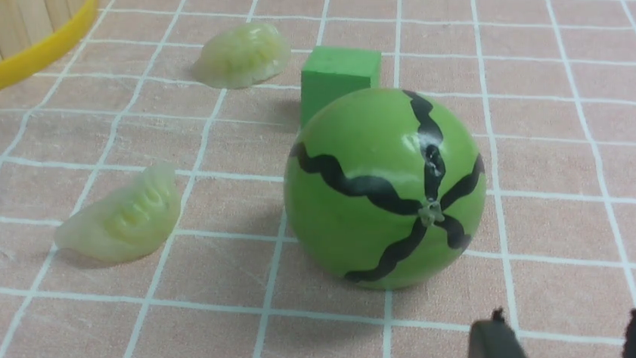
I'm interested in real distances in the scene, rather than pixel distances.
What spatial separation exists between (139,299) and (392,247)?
0.111m

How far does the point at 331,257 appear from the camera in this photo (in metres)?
0.258

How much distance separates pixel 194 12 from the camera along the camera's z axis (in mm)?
455

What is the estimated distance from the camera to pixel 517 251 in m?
0.297

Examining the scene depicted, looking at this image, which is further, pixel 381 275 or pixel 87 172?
pixel 87 172

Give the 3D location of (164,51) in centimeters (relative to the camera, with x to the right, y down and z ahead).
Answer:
(-9.5, -7.9, 42.2)

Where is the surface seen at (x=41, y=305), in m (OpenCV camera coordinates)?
(-0.115, 0.053, 0.280)

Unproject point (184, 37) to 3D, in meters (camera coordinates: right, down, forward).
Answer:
(-0.085, -0.089, 0.433)

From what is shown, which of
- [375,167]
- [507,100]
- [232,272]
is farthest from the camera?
[507,100]

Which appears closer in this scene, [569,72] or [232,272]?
[232,272]

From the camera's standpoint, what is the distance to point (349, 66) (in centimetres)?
33.9

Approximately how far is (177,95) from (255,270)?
0.455 feet

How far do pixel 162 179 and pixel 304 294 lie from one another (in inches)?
3.37

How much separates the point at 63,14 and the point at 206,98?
10.8 centimetres

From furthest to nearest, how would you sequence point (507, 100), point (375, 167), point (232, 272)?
point (507, 100) → point (232, 272) → point (375, 167)

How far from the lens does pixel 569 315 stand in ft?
0.894

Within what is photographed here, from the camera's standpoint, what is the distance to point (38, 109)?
38.0cm

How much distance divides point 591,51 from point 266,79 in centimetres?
18.8

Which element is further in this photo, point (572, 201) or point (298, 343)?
point (572, 201)

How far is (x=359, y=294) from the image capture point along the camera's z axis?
0.923 feet

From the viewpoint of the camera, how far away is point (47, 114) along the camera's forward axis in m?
0.377

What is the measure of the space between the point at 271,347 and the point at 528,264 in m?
0.113

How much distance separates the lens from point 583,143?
34.8 centimetres
